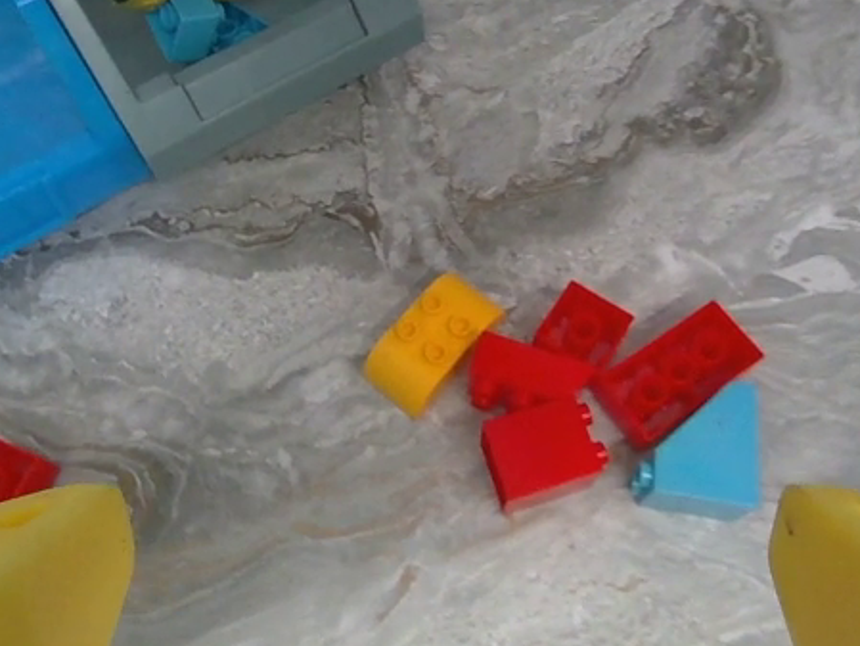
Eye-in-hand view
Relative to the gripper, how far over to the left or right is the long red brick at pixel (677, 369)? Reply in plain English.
Something like 0.094 meters to the right.
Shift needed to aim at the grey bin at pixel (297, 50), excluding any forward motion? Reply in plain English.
Just 0.072 meters to the left and 0.000 meters up.
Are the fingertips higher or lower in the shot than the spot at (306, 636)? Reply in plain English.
In the shot, the fingertips appear higher than the spot at (306, 636).
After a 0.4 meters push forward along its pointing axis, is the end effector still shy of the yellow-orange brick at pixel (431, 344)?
No.
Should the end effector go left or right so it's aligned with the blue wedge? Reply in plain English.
Should be right.
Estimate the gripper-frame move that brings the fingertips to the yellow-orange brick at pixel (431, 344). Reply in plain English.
In the end effector's own frame, reaching the yellow-orange brick at pixel (431, 344) takes a move of 0.006 meters to the left, 0.103 meters down and 0.199 meters forward.
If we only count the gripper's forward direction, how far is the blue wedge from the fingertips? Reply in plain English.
Roughly 0.153 meters ahead of the tips.
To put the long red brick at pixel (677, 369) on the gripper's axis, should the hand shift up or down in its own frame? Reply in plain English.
In the gripper's frame, the vertical direction toward the long red brick at pixel (677, 369) is down.
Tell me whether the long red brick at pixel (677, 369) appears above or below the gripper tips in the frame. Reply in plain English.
The long red brick at pixel (677, 369) appears above the gripper tips in the frame.
